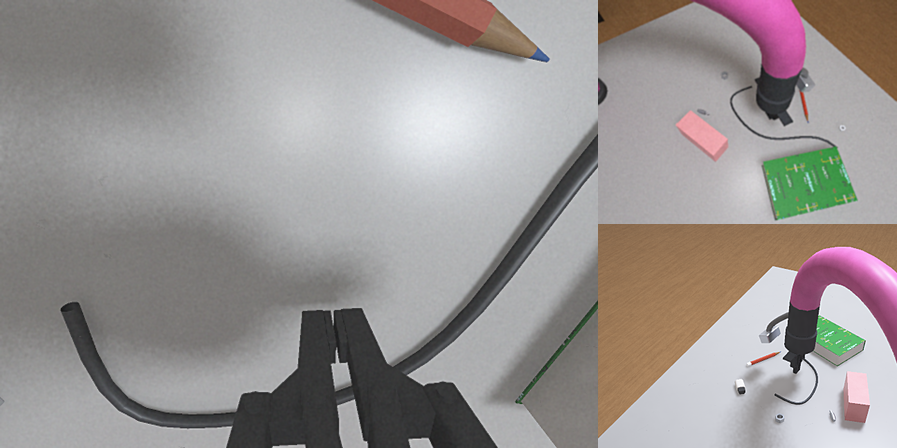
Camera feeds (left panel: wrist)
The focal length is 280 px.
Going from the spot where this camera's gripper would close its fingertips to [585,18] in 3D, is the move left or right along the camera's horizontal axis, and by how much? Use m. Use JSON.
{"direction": "right", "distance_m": 0.066}

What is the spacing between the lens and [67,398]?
0.13 metres

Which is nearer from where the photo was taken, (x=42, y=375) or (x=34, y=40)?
(x=34, y=40)

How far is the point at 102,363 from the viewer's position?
12.0 cm

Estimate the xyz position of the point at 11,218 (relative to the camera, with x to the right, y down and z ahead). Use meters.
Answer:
(-0.097, -0.002, 0.094)

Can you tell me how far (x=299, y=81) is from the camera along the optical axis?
0.262 feet

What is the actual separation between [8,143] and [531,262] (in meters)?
0.18

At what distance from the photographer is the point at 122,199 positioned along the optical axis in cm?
9.2

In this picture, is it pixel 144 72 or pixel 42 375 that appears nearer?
pixel 144 72

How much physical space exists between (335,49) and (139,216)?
81 millimetres

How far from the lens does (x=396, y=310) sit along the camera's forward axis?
116 millimetres

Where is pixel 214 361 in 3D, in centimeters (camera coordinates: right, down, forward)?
(-3.8, 6.1, 12.4)

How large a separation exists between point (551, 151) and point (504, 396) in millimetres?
124

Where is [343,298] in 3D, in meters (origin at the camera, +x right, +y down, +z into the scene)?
(0.018, 0.030, 0.112)

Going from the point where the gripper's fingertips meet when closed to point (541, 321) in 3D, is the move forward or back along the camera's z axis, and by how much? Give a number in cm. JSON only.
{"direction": "forward", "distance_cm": 2.1}

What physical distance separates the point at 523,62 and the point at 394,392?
0.10m

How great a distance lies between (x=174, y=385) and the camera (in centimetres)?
13.0

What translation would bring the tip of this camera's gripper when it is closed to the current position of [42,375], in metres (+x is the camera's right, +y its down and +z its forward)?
(-0.126, 0.033, 0.024)

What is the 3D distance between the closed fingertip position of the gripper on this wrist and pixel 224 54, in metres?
0.09

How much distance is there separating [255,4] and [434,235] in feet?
0.30

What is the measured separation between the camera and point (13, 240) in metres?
0.10

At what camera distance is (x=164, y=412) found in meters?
0.14

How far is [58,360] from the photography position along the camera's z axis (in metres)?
0.12

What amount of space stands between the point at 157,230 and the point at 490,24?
4.43 inches
